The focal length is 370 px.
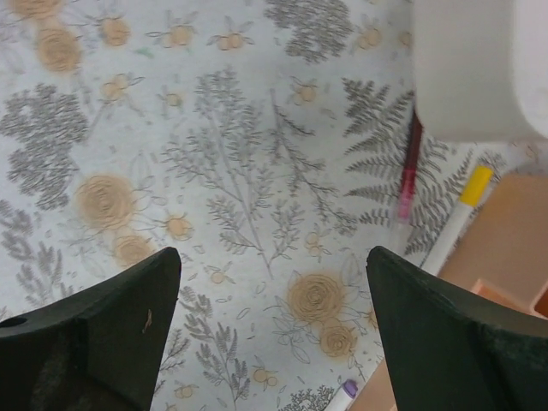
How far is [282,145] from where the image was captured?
0.877 ft

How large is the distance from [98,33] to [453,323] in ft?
0.882

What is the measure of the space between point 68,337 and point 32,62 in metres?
0.247

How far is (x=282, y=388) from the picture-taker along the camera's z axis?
11.73 inches

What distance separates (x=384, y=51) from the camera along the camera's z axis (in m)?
0.262

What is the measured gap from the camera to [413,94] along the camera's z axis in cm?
26.8

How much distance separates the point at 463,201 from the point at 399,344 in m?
0.201

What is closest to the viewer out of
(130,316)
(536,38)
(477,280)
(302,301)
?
(130,316)

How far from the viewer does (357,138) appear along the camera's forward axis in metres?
0.270

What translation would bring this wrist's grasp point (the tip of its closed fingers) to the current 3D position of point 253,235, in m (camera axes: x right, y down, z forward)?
(-0.015, 0.002, 0.127)

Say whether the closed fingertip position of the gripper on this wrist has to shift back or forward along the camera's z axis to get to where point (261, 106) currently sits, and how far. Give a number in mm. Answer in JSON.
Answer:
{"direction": "forward", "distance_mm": 113}

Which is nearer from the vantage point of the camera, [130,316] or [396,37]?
[130,316]

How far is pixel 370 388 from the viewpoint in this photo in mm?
294

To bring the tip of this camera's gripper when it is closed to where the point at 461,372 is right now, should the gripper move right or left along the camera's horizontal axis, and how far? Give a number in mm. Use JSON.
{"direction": "right", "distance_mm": 38}

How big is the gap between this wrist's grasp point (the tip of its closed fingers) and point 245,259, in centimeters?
13.3

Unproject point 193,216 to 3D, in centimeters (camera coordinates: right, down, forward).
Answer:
(-5.8, 0.8, 27.1)

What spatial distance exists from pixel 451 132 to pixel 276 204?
0.432 feet

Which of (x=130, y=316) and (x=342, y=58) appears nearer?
(x=130, y=316)

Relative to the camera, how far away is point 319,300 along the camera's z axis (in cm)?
28.8

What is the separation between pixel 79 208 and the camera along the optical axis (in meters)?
0.264

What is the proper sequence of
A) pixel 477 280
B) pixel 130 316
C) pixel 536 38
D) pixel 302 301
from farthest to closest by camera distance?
pixel 302 301 > pixel 477 280 > pixel 536 38 > pixel 130 316

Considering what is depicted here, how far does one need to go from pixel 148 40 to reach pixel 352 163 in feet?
0.542

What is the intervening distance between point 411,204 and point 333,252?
0.227ft

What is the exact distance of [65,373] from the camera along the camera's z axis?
0.068 m

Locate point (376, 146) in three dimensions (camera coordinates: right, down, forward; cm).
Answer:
(7.5, -4.3, 27.2)

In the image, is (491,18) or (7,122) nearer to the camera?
(491,18)

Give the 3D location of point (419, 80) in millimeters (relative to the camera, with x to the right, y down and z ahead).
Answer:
(73, -62, 184)
